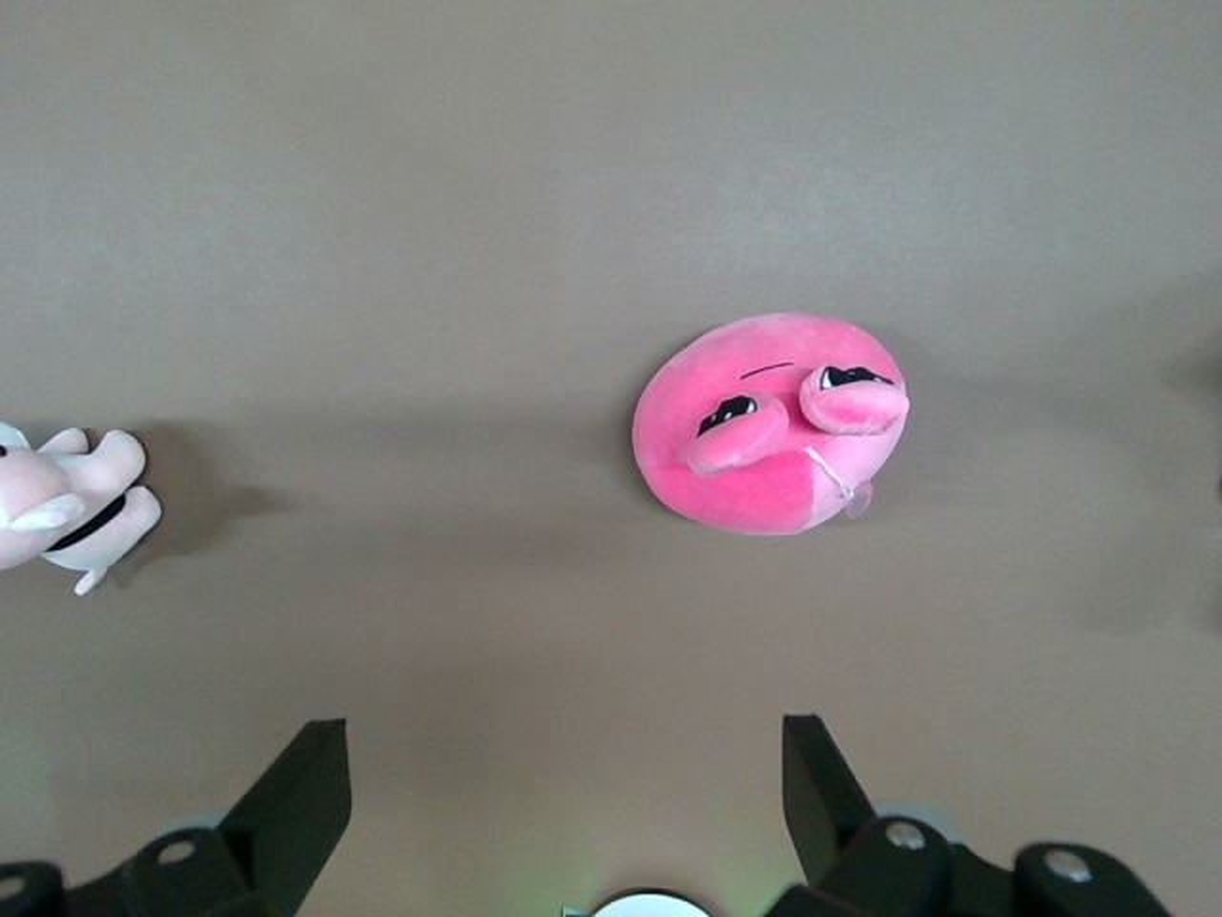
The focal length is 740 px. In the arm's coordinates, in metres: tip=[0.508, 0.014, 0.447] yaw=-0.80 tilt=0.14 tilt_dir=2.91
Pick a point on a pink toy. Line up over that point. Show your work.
Pink toy: pixel (766, 428)
Spot straight below the gripper: (656, 448)
Error right in the picture ≈ 0.066 m
Error up in the picture ≈ 0.029 m
Picture right, in the arm's axes = (cos(yaw), sin(yaw)) = (cos(-0.80), sin(-0.80)) = (0.697, -0.717)
Picture up, in the arm's axes = (-sin(yaw), cos(yaw)) = (0.717, 0.697)
Move = error right × picture right + error up × picture up = 0.066 × (0.697, -0.717) + 0.029 × (0.717, 0.697) = (0.067, -0.027) m
Target = tip + move = (0.508, 0.014) + (0.067, -0.027) = (0.575, -0.013) m
Distance to move = √(0.067² + (-0.027)²) = 0.072 m
Lined up before moving (within 0.02 m)? 0.072 ≥ 0.02, so no
